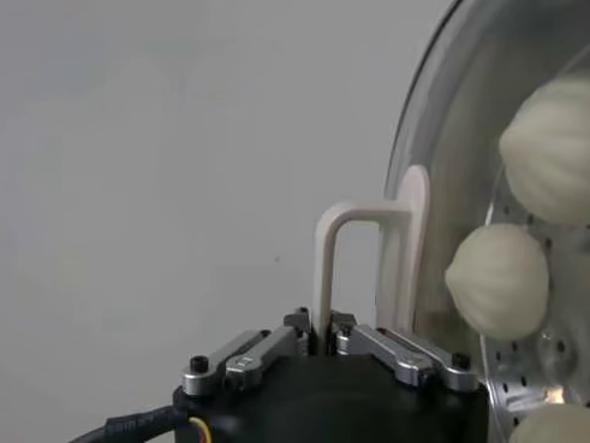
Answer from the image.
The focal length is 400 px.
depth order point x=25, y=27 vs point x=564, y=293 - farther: point x=25, y=27
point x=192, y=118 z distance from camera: 51.9 cm
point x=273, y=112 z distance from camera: 52.0 cm
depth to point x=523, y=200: 24.1 cm
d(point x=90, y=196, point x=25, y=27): 22.4 cm
